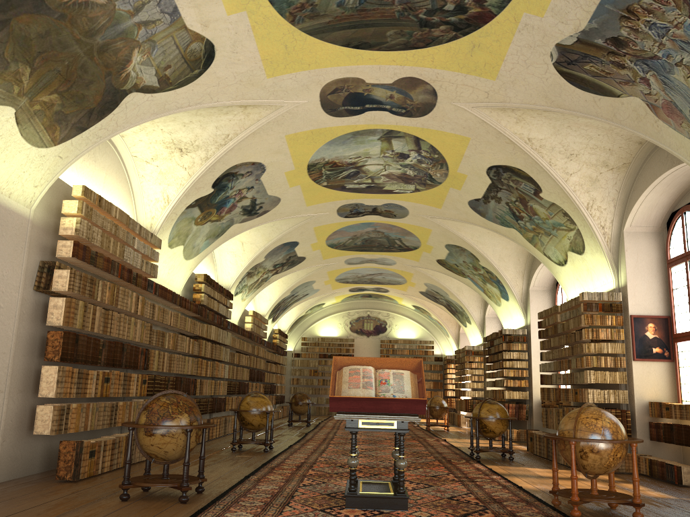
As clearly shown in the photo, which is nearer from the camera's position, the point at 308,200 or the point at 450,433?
the point at 308,200

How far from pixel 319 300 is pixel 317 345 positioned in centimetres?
353

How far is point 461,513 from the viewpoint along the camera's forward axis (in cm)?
753

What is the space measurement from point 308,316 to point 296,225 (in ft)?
63.3

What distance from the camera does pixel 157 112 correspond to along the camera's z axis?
10.7 metres

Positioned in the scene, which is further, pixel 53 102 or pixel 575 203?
pixel 575 203

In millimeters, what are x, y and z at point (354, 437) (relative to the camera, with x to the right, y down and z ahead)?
(120, 2203, 7852)

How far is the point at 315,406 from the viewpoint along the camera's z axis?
36847 millimetres

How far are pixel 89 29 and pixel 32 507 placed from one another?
20.5 ft

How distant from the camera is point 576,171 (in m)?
13.1

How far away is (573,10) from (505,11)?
100 cm

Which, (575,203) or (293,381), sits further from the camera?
(293,381)

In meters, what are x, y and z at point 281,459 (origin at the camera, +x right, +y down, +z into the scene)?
(-1.35, 4.06, 12.82)

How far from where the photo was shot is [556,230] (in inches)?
603

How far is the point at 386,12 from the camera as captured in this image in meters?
9.61

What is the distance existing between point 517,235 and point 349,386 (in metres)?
11.1

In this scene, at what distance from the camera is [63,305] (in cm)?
966

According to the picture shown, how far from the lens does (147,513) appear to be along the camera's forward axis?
7.13 metres

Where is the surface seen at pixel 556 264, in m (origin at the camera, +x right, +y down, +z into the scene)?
(5.88, -0.17, 16.63)

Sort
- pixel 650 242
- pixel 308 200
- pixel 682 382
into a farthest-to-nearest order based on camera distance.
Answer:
1. pixel 308 200
2. pixel 650 242
3. pixel 682 382

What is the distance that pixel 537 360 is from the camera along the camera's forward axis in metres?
20.7

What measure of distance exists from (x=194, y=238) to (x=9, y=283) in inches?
291

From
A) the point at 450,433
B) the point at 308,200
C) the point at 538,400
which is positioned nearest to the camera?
the point at 308,200
